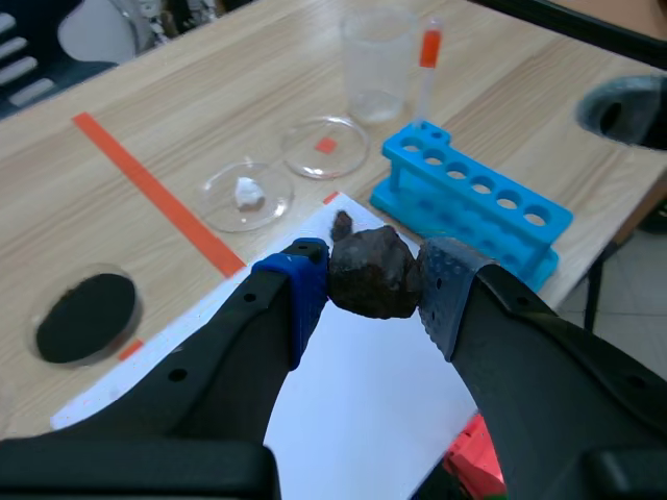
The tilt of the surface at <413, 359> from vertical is 89°.
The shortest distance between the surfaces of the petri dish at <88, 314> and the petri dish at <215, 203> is 8 centimetres.
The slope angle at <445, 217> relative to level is 7°.
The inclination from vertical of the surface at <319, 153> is 89°.
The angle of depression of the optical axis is 54°.
